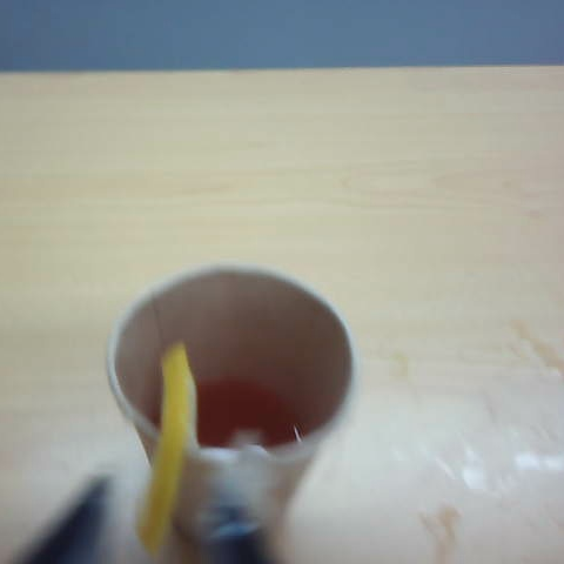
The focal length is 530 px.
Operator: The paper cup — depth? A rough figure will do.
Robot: That's 8 inches.
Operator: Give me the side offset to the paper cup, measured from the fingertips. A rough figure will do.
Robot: 1 inch right.
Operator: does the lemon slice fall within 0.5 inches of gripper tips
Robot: no
